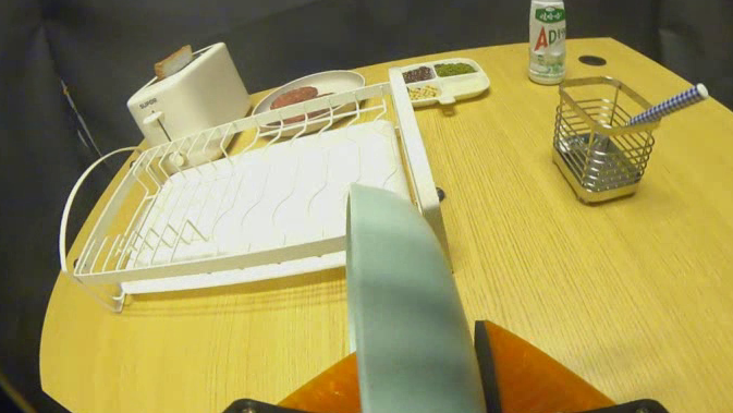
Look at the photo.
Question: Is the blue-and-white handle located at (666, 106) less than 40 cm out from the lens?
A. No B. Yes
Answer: B. Yes

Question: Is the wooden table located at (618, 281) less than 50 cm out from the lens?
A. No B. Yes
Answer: B. Yes

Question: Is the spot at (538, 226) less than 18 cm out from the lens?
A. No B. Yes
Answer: A. No

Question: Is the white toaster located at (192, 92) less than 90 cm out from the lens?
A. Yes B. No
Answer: A. Yes

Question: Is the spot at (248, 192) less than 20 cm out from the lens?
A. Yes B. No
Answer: B. No

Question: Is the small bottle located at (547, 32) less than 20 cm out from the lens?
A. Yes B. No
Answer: B. No

